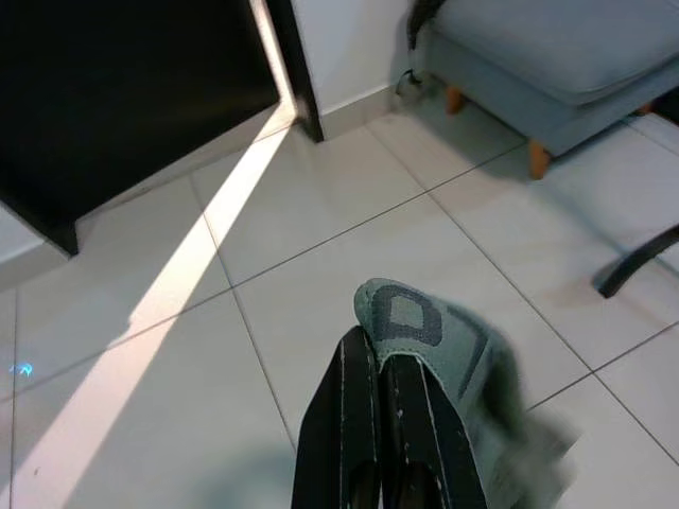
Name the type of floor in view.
Pale tiled floor

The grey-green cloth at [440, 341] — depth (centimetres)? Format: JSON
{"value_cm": 11.0}

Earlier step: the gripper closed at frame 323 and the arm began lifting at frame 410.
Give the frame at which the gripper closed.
The gripper closed at frame 323.

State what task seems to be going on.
Picking up or moving a cloth

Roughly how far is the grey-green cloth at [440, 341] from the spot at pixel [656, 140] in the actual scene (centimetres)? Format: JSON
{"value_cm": 128.9}

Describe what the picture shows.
A black gripper holds a grey-green cloth above a pale tiled floor, with a dark door or panel at the upper left, a strip of light across the tiles, and a blue-grey upholstered seat with wooden legs at the upper right.

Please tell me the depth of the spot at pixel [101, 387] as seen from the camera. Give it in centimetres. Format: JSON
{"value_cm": 96.5}

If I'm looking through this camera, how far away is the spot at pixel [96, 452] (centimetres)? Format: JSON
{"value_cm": 87.8}

